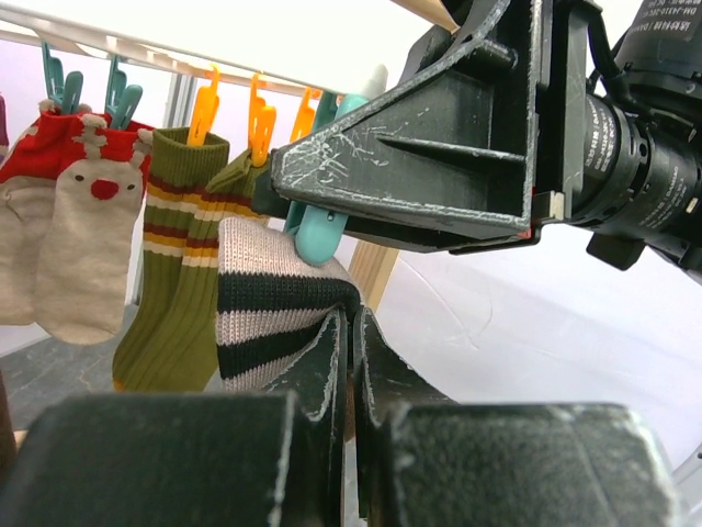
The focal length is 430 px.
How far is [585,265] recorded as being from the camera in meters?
0.631

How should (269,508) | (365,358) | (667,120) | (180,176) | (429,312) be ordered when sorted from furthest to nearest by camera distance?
(429,312) → (180,176) → (667,120) → (365,358) → (269,508)

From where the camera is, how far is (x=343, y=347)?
0.111m

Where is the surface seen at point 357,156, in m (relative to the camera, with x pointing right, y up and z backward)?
(0.000, 0.033, -0.130)

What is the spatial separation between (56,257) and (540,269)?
0.601 m

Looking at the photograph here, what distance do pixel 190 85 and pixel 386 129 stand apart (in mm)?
712

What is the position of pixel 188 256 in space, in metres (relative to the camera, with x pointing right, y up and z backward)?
(-0.139, 0.007, -0.351)

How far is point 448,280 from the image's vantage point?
0.685 m

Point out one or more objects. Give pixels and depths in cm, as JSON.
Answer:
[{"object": "teal clip", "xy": [319, 235], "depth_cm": 13.5}]

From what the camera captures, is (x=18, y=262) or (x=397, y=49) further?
(x=397, y=49)

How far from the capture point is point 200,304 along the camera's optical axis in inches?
14.11

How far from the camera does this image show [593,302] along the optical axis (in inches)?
25.19

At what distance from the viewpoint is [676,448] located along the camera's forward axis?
25.96 inches

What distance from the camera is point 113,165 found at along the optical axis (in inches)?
11.69

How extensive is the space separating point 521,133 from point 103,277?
1.018ft

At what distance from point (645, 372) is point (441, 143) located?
26.92 inches

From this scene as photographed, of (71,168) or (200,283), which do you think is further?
(200,283)

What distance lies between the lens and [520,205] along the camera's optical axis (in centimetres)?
13.7
